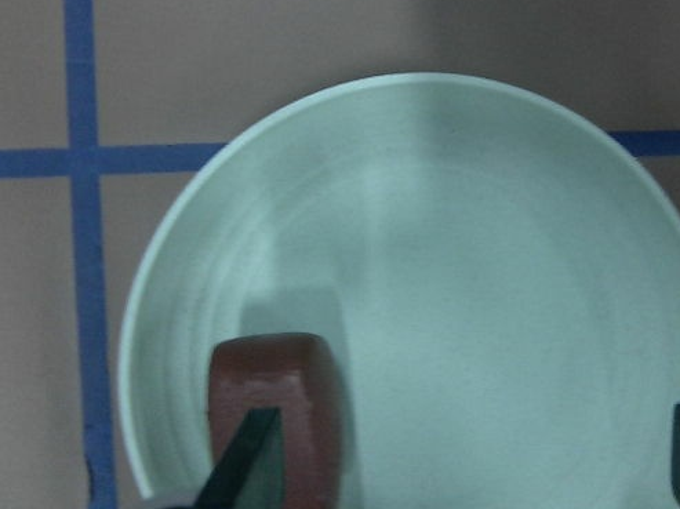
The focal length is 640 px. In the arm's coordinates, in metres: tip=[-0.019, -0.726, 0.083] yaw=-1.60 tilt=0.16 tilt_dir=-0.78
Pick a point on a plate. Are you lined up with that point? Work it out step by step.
Plate: at (497, 275)
Where the gripper would land: (436, 352)
Gap right in the image ≈ 0.022 m
Gap up in the image ≈ 0.028 m
Image right, in the arm's axes = (cos(yaw), sin(yaw)) = (cos(-1.60), sin(-1.60)) = (-0.029, -1.000)
Image up, in the arm's axes = (-sin(yaw), cos(yaw)) = (1.000, -0.029)
Move = gap right × image right + gap up × image up = 0.022 × (-0.029, -1.000) + 0.028 × (1.000, -0.029) = (0.027, -0.023) m
Goal = tip + move = (-0.019, -0.726) + (0.027, -0.023) = (0.008, -0.749) m
Distance to move = √(0.027² + (-0.023)²) = 0.035 m
Lined up (within 0.02 m)? 0.035 ≥ 0.02, so no
